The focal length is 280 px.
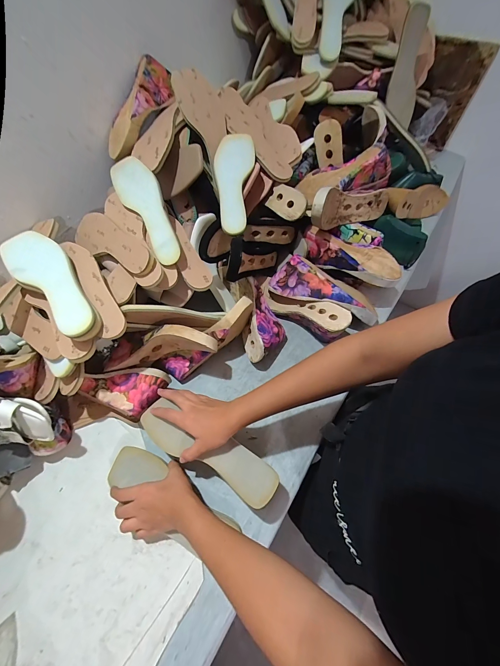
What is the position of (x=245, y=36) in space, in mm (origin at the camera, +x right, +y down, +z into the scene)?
(-13, -829, 755)

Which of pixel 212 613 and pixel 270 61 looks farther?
pixel 270 61

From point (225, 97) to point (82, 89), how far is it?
30.0cm

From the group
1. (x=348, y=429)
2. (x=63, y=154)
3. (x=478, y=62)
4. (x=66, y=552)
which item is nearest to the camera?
(x=348, y=429)

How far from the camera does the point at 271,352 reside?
602 millimetres

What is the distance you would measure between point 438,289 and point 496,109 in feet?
2.111

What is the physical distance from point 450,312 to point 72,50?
74.0 cm

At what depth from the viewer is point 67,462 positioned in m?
0.509

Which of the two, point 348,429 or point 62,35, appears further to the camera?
point 62,35

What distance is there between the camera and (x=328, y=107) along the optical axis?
669 mm

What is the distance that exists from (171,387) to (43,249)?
0.333m

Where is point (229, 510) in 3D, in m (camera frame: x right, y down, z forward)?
(-0.034, 0.296, 0.464)

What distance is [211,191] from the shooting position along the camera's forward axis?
613 mm

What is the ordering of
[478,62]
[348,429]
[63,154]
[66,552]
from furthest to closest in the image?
[478,62] → [63,154] → [66,552] → [348,429]

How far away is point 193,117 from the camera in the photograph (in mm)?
571

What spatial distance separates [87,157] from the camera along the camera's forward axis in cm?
59.0

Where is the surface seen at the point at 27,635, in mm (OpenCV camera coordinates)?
(-321, 437, 407)

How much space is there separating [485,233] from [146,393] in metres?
1.412

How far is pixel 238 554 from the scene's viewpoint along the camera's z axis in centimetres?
32.9

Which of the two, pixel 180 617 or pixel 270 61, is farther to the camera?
pixel 270 61

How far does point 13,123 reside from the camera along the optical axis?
47.1 cm

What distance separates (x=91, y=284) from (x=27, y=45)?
39.6 cm

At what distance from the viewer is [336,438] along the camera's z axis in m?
0.383
